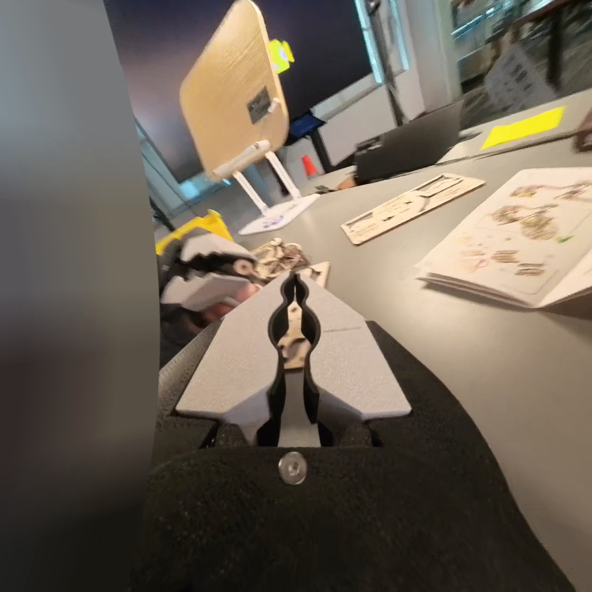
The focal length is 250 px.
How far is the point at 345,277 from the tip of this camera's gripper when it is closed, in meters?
0.146

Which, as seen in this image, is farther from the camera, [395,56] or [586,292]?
[395,56]

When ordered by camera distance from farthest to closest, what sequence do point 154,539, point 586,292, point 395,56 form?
point 395,56 → point 586,292 → point 154,539

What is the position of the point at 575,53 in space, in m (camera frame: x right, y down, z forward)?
(3.205, -2.784, 2.852)

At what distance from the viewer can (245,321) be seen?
9.6 cm

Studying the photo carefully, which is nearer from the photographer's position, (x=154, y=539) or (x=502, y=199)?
(x=154, y=539)

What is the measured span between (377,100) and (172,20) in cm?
352.3

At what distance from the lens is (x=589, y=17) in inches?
144.36

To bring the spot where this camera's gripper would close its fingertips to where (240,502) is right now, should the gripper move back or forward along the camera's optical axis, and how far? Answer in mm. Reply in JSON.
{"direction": "back", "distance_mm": 108}

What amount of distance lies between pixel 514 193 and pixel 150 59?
168.5cm

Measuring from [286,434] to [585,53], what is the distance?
4.865m

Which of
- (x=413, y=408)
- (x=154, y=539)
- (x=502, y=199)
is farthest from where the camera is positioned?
(x=502, y=199)

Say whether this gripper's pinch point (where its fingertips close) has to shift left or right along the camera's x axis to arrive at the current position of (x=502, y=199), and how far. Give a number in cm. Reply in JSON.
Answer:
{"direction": "right", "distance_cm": 19.3}

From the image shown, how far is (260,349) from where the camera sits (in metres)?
0.083

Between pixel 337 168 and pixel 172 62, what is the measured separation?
1.185 meters

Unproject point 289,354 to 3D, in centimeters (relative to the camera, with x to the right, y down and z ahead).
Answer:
(-0.6, 5.5, 23.1)

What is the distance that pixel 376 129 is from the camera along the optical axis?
3837 mm

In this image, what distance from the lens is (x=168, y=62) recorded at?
1234 millimetres

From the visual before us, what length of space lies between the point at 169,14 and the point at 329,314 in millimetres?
1857

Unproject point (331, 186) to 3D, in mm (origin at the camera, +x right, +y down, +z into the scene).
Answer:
(95, -292, 661)

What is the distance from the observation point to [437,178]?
14.56 inches

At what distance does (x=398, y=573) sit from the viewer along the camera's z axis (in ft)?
0.125

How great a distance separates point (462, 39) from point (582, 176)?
608.7 cm

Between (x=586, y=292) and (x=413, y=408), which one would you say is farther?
(x=586, y=292)

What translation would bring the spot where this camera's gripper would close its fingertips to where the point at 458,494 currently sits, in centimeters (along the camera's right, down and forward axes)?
(3.1, 5.1, -10.7)

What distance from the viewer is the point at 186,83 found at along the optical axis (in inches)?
24.29

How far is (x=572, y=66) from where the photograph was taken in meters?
2.569
